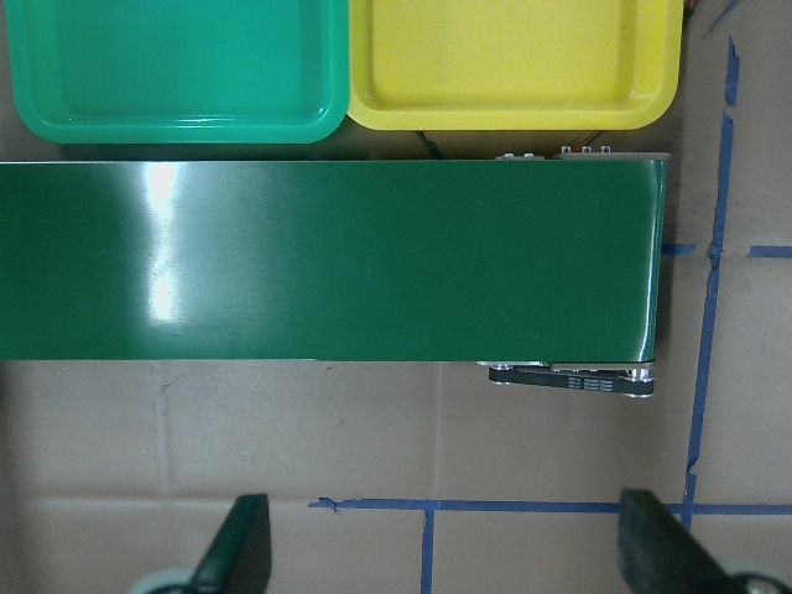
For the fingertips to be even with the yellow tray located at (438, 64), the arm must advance 323 millimeters.
